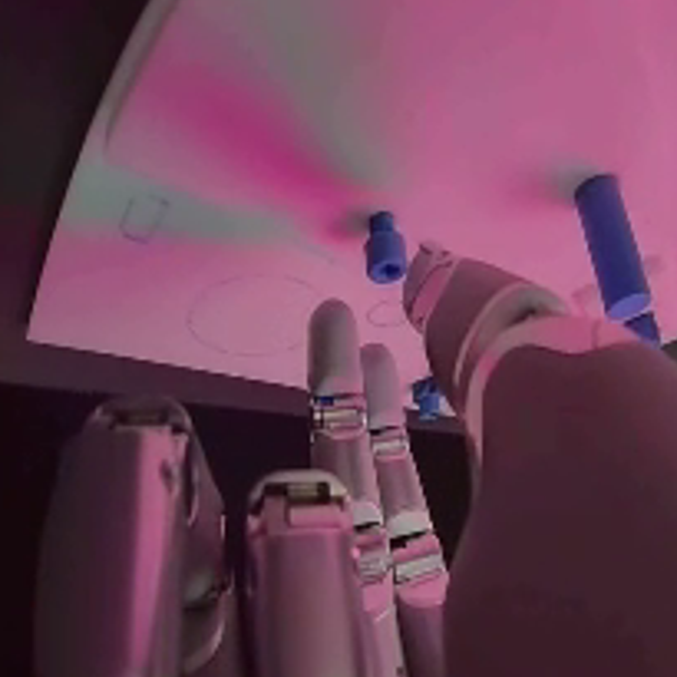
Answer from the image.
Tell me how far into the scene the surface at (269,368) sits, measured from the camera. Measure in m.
0.255 m.

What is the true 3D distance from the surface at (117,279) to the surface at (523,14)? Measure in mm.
155 mm.

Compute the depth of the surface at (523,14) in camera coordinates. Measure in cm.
9.9 cm.

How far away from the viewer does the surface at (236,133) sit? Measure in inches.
5.0 in.

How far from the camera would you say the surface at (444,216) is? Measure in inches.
6.5 in.

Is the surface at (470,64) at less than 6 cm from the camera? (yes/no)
No.

